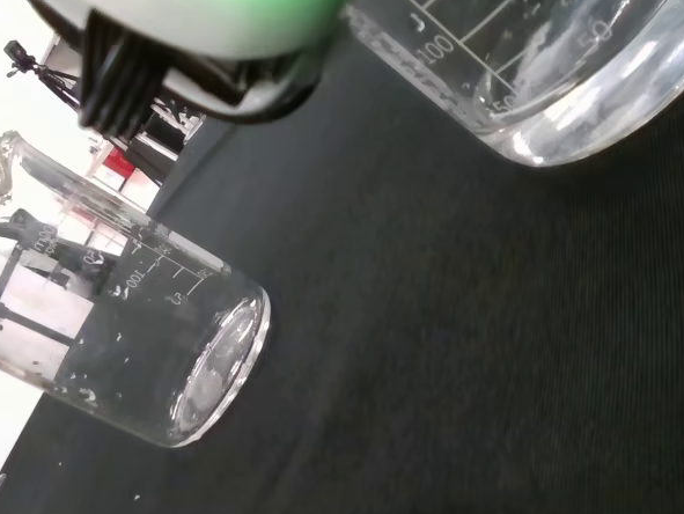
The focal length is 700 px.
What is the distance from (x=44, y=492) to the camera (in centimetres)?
37.2

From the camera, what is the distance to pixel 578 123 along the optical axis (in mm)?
126

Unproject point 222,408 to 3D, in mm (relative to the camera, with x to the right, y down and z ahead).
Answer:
(-37, 47, 221)

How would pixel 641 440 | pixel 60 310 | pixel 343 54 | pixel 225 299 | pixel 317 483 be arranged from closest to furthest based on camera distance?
1. pixel 641 440
2. pixel 317 483
3. pixel 60 310
4. pixel 225 299
5. pixel 343 54

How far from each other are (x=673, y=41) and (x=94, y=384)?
0.18m

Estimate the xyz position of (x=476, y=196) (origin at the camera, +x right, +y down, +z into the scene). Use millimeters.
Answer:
(31, -14, 164)

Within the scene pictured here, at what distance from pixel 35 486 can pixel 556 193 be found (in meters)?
0.37

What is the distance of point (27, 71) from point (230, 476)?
179.09 inches

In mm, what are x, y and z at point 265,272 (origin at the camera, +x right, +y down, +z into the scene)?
(-29, 6, 267)

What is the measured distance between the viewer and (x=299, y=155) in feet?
1.06

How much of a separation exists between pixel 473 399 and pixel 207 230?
301 millimetres

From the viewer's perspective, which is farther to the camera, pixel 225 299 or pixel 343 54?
pixel 343 54

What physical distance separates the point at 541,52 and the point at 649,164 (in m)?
0.03

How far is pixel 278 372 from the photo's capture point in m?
0.20

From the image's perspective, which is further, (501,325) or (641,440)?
(501,325)

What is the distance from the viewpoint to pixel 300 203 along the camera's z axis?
0.28 metres

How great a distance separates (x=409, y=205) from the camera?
192 millimetres

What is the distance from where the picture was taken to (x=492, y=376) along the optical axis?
12.3 centimetres

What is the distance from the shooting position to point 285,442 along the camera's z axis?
0.576 ft

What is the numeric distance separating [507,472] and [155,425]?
0.15 metres

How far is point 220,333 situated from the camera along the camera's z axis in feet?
0.76

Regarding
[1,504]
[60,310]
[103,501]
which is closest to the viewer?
[60,310]

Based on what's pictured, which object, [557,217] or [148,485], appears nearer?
[557,217]
